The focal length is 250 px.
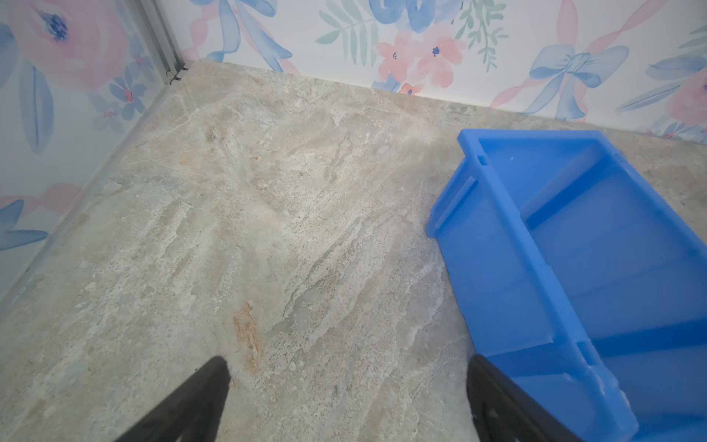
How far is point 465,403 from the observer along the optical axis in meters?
0.210

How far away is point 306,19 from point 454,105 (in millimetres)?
278

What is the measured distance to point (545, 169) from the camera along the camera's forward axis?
0.263m

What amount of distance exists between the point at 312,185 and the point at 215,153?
0.134 meters

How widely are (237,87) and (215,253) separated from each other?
27.9 cm

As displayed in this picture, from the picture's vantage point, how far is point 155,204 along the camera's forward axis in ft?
0.914

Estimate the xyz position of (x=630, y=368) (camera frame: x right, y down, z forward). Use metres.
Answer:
(0.253, 0.119, 0.221)

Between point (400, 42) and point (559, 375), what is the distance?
44.8 centimetres

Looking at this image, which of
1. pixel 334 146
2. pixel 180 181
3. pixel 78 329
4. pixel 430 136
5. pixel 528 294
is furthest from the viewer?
pixel 430 136

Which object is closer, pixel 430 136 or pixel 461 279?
pixel 461 279

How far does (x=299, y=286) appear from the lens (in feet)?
0.813

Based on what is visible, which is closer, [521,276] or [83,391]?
[521,276]

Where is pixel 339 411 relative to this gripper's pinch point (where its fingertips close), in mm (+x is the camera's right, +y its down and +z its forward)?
(-6, 89, 105)

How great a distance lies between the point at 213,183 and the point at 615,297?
432 mm

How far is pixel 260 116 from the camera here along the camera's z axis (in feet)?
1.211

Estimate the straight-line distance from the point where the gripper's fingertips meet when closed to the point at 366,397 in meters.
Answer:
0.140

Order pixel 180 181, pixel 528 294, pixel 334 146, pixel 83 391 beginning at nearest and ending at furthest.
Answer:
pixel 528 294, pixel 83 391, pixel 180 181, pixel 334 146

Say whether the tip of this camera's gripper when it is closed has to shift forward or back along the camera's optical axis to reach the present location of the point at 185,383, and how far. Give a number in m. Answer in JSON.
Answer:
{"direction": "back", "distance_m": 0.018}

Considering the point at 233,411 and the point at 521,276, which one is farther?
the point at 233,411

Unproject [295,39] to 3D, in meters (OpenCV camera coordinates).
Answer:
(-0.087, -0.290, 0.411)

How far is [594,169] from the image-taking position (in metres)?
0.243

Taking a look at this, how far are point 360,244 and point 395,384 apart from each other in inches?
5.09

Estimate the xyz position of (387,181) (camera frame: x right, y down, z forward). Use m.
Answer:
(0.053, -0.055, 0.330)

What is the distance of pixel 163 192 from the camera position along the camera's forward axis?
0.288 meters

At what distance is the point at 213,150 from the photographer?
327mm

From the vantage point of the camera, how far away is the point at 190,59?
0.445 metres

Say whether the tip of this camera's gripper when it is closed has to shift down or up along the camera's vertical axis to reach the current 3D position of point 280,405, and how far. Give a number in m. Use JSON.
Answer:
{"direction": "down", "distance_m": 0.083}
